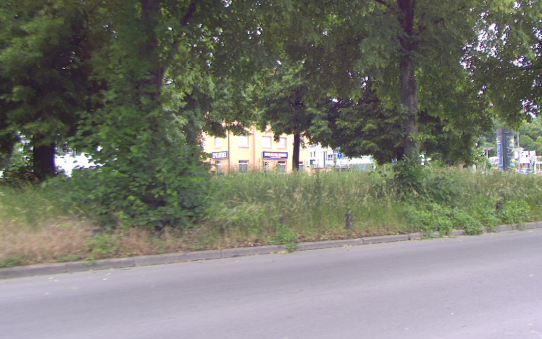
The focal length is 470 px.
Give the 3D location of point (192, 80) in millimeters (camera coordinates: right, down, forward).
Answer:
(-4114, -4498, 24915)

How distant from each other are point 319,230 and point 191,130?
16.3m

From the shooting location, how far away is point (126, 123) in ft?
29.5

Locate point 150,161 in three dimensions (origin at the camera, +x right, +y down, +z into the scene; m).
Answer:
(-2.11, -0.14, 8.29)

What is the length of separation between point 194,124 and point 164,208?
1695 cm

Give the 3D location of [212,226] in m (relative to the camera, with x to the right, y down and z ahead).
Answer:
(-1.05, 0.97, 8.51)

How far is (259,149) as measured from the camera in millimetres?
68521

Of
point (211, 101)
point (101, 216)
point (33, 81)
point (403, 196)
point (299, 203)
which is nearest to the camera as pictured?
point (101, 216)

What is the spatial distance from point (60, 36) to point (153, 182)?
8.26m

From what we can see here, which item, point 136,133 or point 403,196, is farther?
point 403,196

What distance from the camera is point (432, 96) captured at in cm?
1781

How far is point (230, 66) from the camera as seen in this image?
1129 cm

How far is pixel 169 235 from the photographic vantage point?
7866mm

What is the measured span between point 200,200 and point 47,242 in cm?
258

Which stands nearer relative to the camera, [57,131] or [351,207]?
[351,207]

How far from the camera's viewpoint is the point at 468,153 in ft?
98.2

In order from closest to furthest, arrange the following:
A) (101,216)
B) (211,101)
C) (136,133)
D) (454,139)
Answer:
(101,216) → (136,133) → (211,101) → (454,139)

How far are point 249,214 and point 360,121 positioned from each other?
21028mm

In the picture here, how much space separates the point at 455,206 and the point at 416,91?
4.92m

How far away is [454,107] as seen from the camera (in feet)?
59.4

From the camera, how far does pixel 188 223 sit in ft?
25.5

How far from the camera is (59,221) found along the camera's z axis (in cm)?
705
